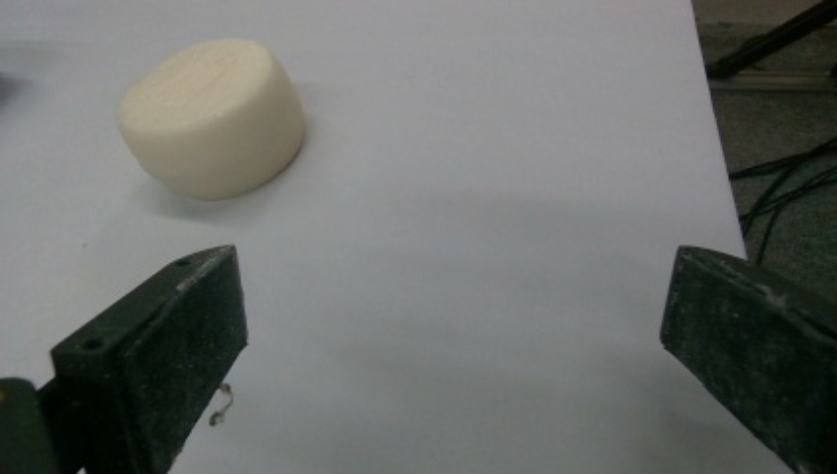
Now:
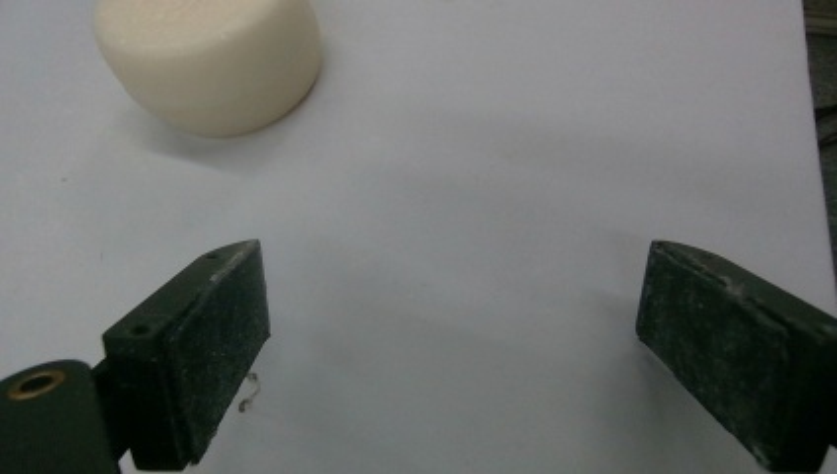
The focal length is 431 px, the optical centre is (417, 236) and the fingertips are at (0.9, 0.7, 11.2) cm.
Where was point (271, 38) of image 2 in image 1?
[259, 113]
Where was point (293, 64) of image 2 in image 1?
[277, 133]
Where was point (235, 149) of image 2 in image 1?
[231, 208]
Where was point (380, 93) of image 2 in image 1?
[354, 154]
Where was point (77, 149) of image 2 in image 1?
[98, 219]
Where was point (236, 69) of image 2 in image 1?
[230, 139]
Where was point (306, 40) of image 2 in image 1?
[290, 114]
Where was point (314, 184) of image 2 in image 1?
[298, 230]
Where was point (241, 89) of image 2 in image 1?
[235, 156]
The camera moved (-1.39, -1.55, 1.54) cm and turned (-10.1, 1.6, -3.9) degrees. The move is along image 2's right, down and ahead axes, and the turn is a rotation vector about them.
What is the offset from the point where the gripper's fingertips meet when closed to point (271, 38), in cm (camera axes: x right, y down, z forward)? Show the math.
Match in image 1: (259, 113)
Lens distortion: small
Corrected for the turn = (259, 113) rotated by (10.1, -1.6, 3.9) degrees = (245, 11)
Parallax in y = 11 - 38 = -27 px
Pixels from centre = 11 - 236 = -225 px
Depth = (focal length * move down - pixels from centre * move ahead) / parallax = (431 * (-1.55) - (-225) * 1.54) / (-27) = (-668.05 - (-346.5)) / (-27) = -321.55 / (-27) = 11.9 cm
Right of the camera = (x - centre x) * depth / focal length = (271 - 417) * 11.9 / 431 = -4.0 cm
Down from the camera = (y - centre y) * depth / focal length = (38 - 236) * 11.9 / 431 = -5.5 cm
Offset = (right, down, depth) - fingertips = (-4.0, -5.5, 11.9) - (0.9, 0.7, 11.2) = (-4.9, -6.2, 0.7) cm
Between the fingers? no
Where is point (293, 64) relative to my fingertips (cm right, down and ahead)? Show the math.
Match in image 1: (277, 133)
Lens distortion: small
Corrected for the turn = (277, 133) rotated by (10.1, -1.6, 3.9) degrees = (265, 36)
Parallax in x = 265 - 293 = -28 px
Pixels from centre = 265 - 417 = -152 px
Depth = (focal length * move right - pixels from centre * move ahead) / parallax = (431 * (-1.39) - (-152) * 1.54) / (-28) = (-599.09 - (-234.08)) / (-28) = -365.01 / (-28) = 13.0 cm
Right of the camera = (x - centre x) * depth / focal length = (293 - 417) * 13.0 / 431 = -3.7 cm
Down from the camera = (y - centre y) * depth / focal length = (64 - 236) * 13.0 / 431 = -5.2 cm
Offset = (right, down, depth) - fingertips = (-3.7, -5.2, 13.0) - (0.9, 0.7, 11.2) = (-4.6, -5.9, 1.8) cm
Between the fingers? no
